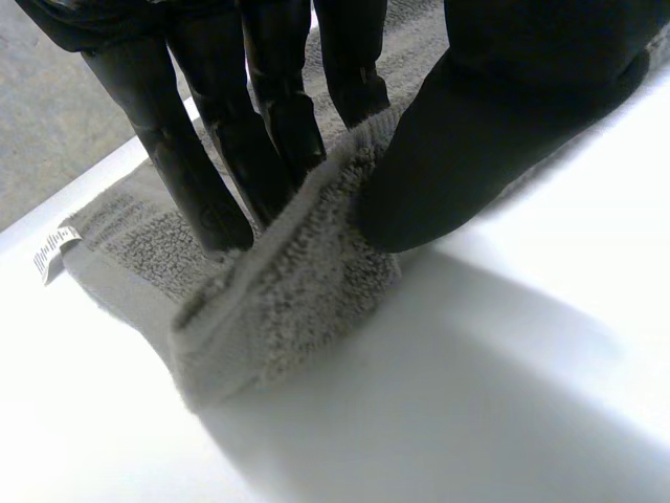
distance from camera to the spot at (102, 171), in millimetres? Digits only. 556
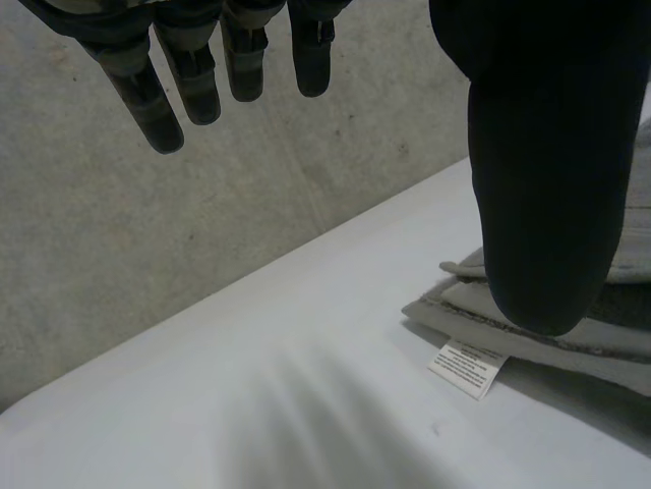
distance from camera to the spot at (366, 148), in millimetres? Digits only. 740
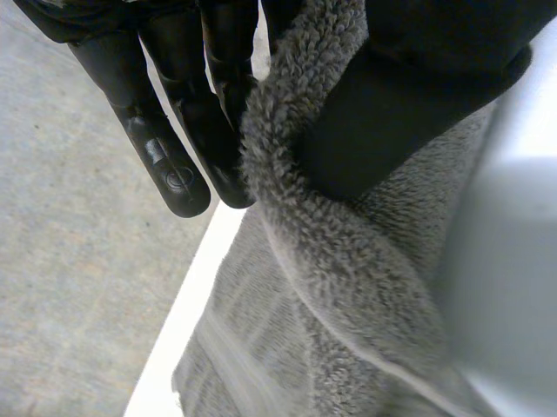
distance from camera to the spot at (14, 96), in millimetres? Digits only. 528
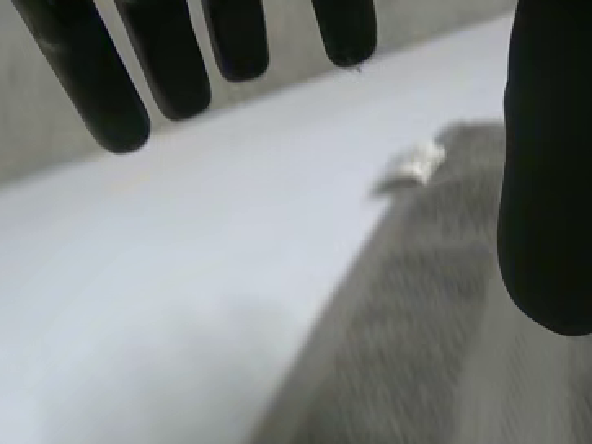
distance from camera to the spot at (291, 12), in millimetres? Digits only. 714
